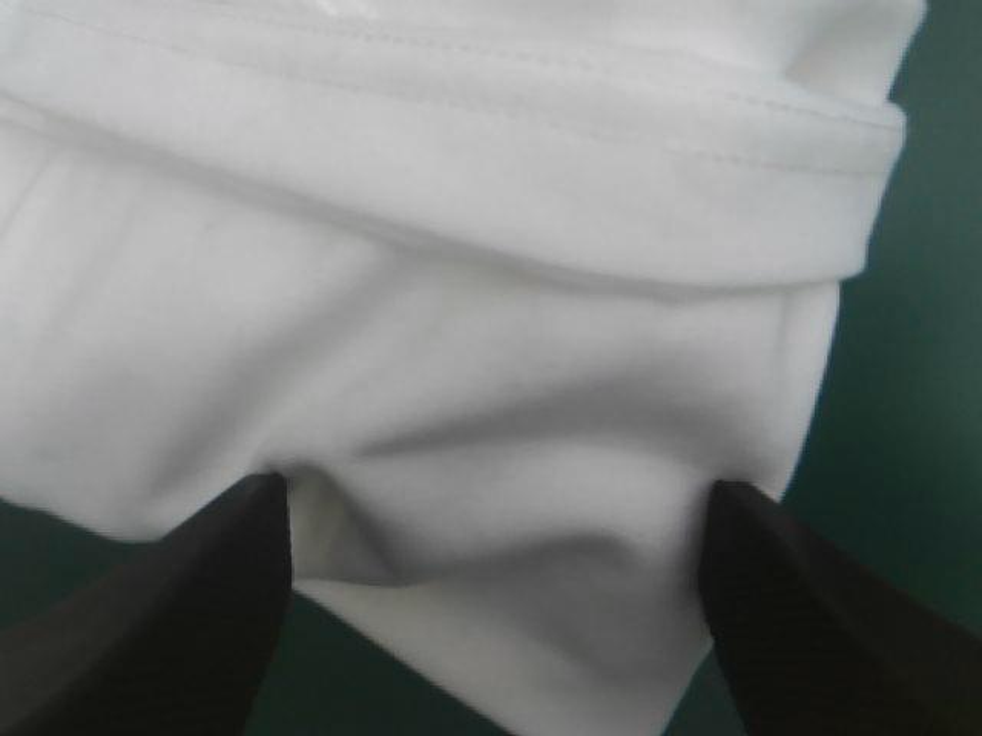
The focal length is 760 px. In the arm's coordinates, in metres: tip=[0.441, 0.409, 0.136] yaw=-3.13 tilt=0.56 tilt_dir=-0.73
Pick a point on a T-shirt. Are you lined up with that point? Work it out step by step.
T-shirt: at (462, 307)
Where the gripper would land: (497, 531)
Error right in the picture ≈ -0.006 m
Error up in the picture ≈ 0.036 m
Picture right, in the arm's axes = (cos(yaw), sin(yaw)) = (cos(-3.13), sin(-3.13)) = (-1.000, -0.012)
Picture up, in the arm's axes = (-sin(yaw), cos(yaw)) = (0.012, -1.000)
Move = error right * picture right + error up * picture up = -0.006 * (-1.000, -0.012) + 0.036 * (0.012, -1.000) = (0.006, -0.036) m
New position = tip + move = (0.441, 0.409) + (0.006, -0.036) = (0.447, 0.373) m
Distance to move = sqrt(0.006^2 + (-0.036)^2) = 0.036 m
Lined up (within 0.02 m)? 0.036 >= 0.02, so no
